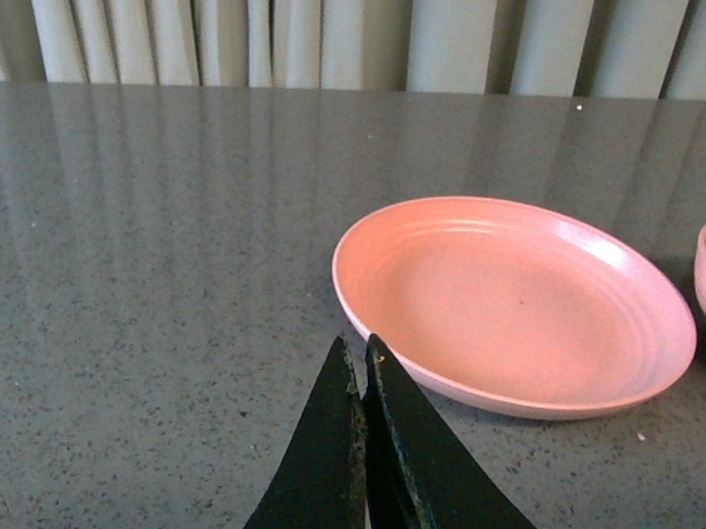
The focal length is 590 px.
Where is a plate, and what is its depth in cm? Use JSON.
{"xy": [515, 307], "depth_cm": 35.7}
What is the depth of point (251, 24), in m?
0.707
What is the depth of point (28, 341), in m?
0.329
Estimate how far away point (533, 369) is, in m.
0.311
